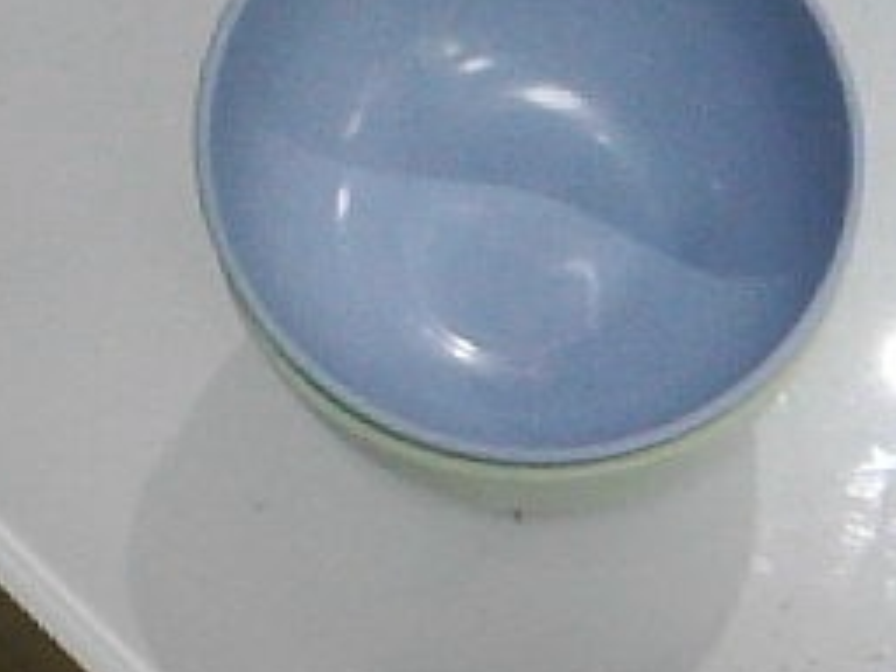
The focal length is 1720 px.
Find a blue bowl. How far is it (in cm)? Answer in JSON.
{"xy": [526, 138], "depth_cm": 41.1}
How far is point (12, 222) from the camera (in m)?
0.431
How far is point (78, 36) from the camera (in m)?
0.453
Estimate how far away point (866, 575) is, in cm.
39.5
